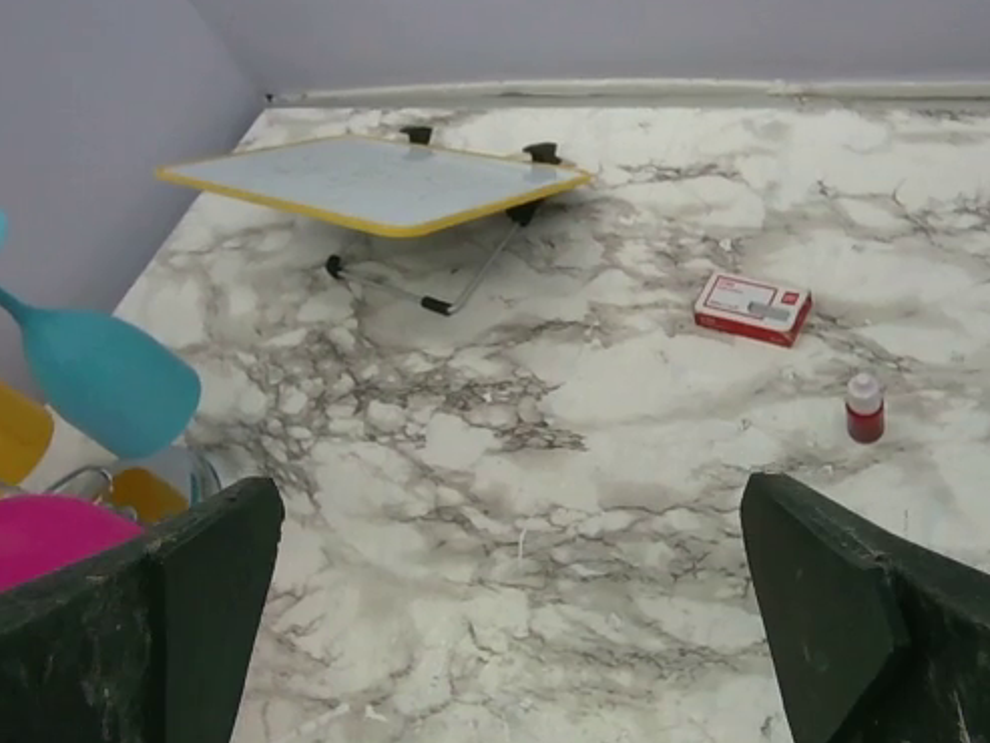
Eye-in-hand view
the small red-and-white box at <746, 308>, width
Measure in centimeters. 3.8
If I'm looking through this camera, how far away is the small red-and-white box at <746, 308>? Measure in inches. 20.6
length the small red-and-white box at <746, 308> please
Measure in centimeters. 7.1
